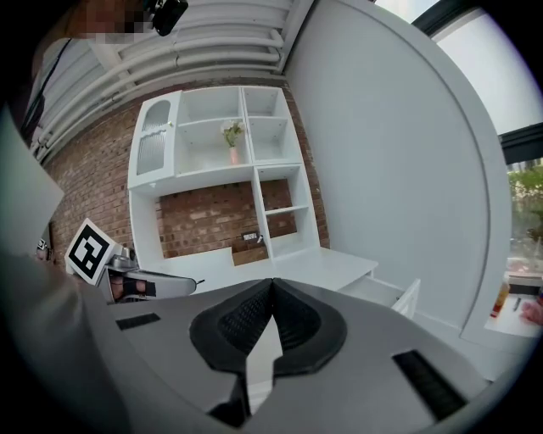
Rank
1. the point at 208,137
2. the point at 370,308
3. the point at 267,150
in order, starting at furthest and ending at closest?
the point at 267,150 > the point at 208,137 > the point at 370,308

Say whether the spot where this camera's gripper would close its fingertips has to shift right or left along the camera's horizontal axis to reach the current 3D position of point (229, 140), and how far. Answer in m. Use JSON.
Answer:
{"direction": "left", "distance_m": 0.239}

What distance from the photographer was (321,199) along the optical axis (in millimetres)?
1097

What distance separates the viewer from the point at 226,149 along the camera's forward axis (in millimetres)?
846

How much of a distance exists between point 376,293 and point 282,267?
0.39m

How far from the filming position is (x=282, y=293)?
0.09m

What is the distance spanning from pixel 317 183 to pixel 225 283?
3.391ft

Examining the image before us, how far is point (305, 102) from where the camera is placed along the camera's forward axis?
953 millimetres

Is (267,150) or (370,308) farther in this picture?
(267,150)

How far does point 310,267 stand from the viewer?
492mm

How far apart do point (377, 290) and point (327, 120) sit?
1067mm

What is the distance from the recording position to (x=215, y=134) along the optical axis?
2.384ft

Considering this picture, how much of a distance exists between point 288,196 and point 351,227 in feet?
1.73

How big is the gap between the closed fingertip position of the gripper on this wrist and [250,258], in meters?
0.61

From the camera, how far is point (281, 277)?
0.46 m

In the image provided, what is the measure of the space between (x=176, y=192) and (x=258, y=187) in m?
0.59

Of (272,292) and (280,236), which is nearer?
(272,292)

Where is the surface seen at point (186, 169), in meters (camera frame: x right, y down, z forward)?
(-0.550, -0.293, 0.696)

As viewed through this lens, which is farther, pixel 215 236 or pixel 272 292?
pixel 215 236

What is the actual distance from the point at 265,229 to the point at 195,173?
17.96 inches

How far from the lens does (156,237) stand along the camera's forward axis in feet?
2.19

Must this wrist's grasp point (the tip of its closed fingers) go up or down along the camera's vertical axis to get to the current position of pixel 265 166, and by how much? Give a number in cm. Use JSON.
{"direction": "up", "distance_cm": 32.0}

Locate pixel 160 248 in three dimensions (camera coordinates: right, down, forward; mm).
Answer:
(-762, 222, 692)

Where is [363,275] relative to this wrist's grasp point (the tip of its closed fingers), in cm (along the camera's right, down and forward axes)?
(30.0, 13.8, 23.8)

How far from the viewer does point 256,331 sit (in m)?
0.08

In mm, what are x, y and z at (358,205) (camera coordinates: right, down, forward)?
(544, -68, 730)

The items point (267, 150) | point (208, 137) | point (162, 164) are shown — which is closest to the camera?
point (162, 164)
